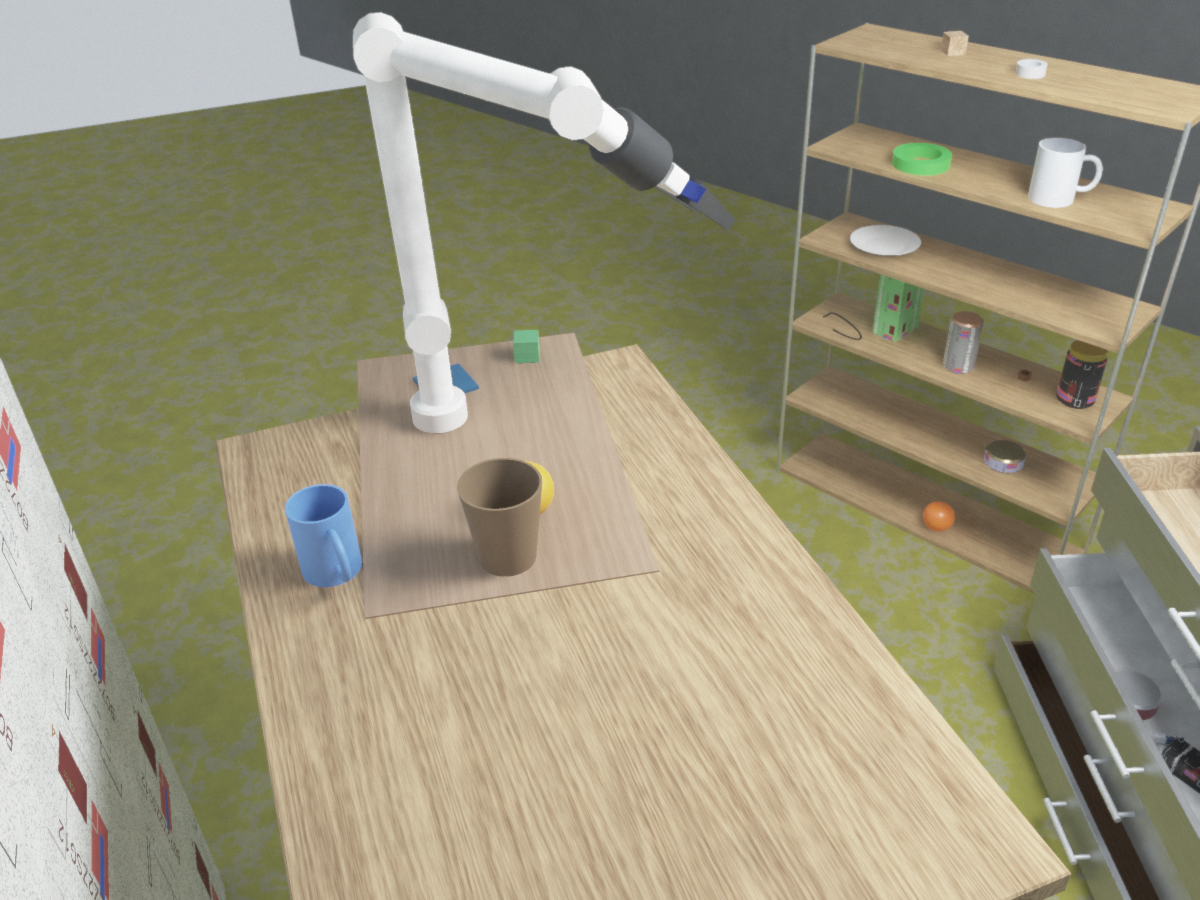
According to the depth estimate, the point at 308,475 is 1.32 m from the camera.
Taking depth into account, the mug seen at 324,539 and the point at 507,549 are 0.19 m apart.
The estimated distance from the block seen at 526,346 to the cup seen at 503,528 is 0.45 m.
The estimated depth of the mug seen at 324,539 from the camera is 1.12 m.
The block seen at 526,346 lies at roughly 1.49 m from the camera.
